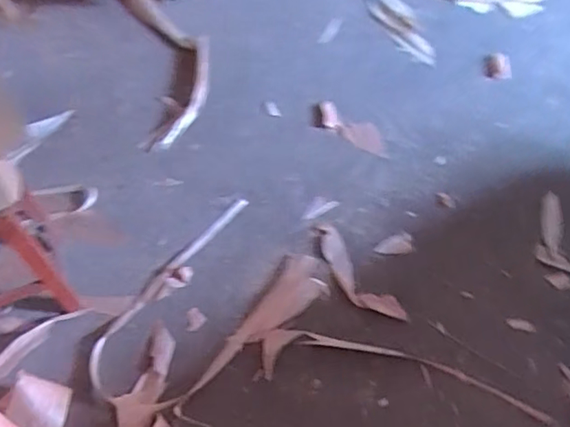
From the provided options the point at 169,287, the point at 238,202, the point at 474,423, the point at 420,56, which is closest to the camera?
the point at 474,423

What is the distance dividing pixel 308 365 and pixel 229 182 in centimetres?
55.8

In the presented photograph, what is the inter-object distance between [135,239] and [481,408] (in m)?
0.954

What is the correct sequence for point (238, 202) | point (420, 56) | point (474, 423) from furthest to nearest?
point (420, 56), point (238, 202), point (474, 423)

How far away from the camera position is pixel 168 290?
4.397 ft

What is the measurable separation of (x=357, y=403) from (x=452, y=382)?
0.223 meters

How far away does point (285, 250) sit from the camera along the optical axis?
1398 mm

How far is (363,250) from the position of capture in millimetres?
1415

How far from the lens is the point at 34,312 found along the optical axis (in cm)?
129.9

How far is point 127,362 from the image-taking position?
124.5 cm

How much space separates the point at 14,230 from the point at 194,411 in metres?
0.541

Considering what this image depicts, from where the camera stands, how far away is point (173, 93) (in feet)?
5.797

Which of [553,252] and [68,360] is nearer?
[68,360]

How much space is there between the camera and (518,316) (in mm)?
1351

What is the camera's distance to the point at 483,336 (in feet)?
4.311

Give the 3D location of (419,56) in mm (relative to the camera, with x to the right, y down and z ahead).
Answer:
(535, -623, 2130)

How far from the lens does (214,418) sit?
45.90 inches

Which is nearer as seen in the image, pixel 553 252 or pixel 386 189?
pixel 553 252

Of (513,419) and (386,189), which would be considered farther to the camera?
(386,189)

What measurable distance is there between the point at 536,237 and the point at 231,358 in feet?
2.887

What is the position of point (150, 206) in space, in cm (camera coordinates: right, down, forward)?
(-37.5, -2.0, 149.5)

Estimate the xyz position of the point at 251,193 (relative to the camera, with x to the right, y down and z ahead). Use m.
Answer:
(-0.094, -0.055, 1.500)

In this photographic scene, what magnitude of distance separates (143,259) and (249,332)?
0.366 meters
